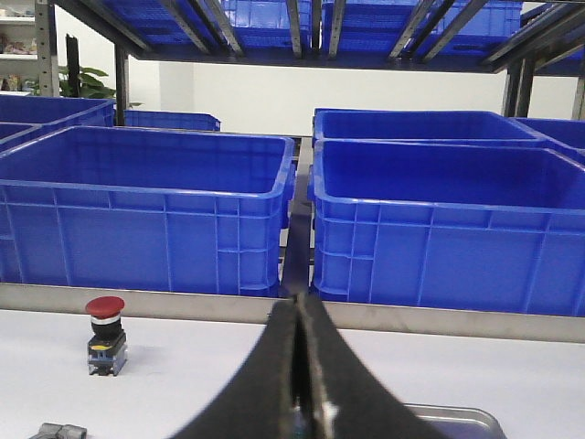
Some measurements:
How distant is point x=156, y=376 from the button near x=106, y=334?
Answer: ~69 mm
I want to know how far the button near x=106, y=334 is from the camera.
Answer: ~470 mm
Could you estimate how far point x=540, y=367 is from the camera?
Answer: ~522 mm
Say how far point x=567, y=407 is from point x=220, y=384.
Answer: ~351 mm
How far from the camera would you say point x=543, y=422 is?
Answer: ~433 mm
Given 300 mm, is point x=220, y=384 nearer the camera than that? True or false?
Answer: false
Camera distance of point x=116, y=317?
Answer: ~472 mm
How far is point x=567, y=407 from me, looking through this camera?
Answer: ~455 mm
